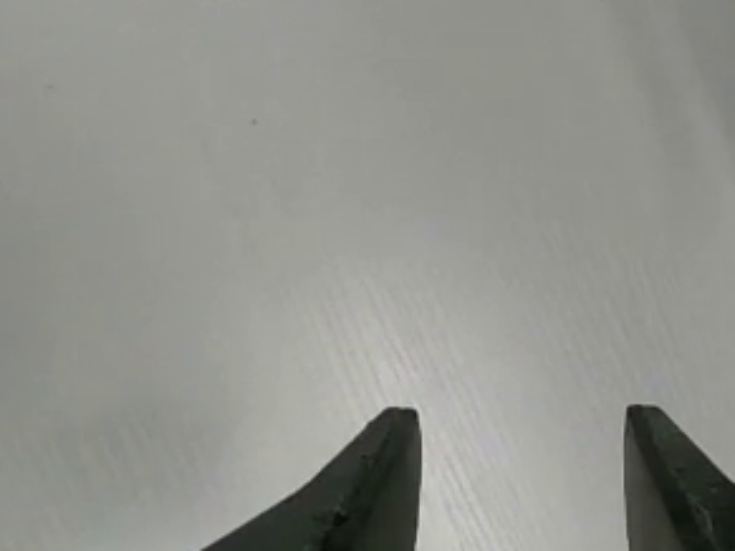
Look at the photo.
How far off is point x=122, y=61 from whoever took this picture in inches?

14.0

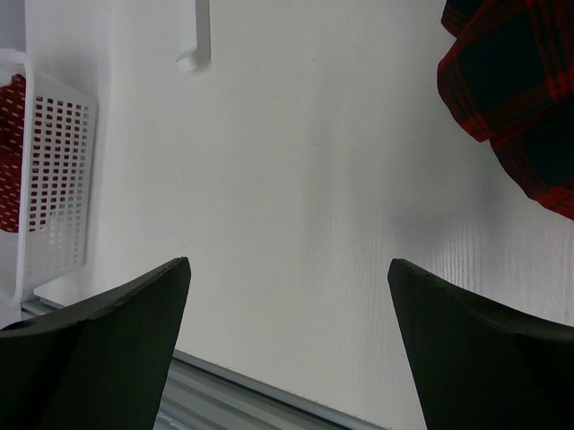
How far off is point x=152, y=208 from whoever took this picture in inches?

18.7

